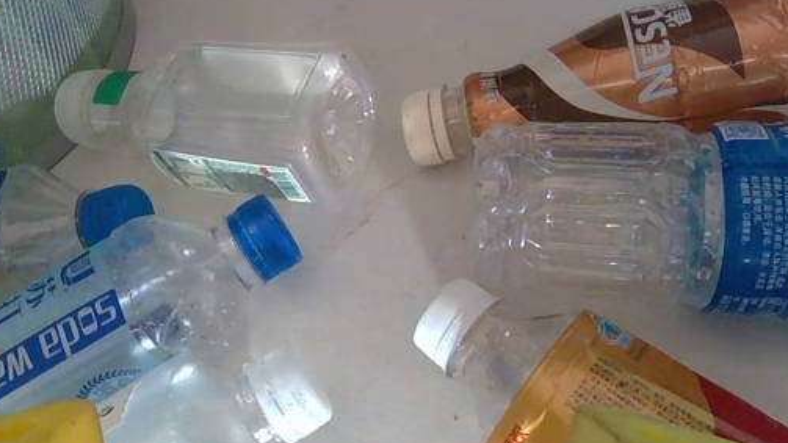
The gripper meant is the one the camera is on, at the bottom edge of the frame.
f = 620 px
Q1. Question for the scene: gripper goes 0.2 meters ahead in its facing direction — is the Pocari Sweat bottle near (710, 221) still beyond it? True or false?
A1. False

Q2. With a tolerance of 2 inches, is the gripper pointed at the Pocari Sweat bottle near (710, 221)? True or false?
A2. False

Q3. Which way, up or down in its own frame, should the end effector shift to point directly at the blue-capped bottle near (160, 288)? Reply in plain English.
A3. In the gripper frame, the vertical direction toward the blue-capped bottle near (160, 288) is down.

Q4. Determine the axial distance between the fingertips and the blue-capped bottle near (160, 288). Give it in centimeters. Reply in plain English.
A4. The forward distance from the fingertips along the approach axis to the blue-capped bottle near (160, 288) is 12.0 centimeters.

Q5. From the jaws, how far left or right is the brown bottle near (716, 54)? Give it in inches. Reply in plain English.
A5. The lateral move that lines the hand up with the brown bottle near (716, 54) is 5.1 inches to the right.

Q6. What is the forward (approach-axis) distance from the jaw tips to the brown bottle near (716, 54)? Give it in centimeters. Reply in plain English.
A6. The brown bottle near (716, 54) lies ahead of the gripper tips, along the gripper axis, by 14.0 centimeters.

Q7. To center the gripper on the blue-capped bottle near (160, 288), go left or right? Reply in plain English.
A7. The side of the gripper that the blue-capped bottle near (160, 288) is on is the left.

